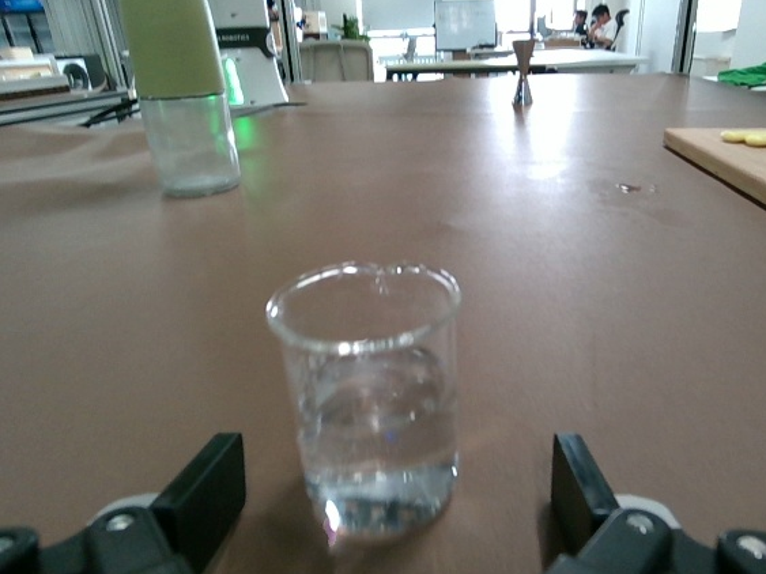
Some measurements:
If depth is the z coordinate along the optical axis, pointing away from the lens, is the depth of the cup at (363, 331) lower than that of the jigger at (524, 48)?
Yes.
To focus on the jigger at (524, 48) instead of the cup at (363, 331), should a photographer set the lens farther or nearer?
Farther.
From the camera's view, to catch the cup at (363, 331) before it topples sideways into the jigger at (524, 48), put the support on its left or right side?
Right.
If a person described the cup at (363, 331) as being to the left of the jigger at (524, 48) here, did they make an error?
No.
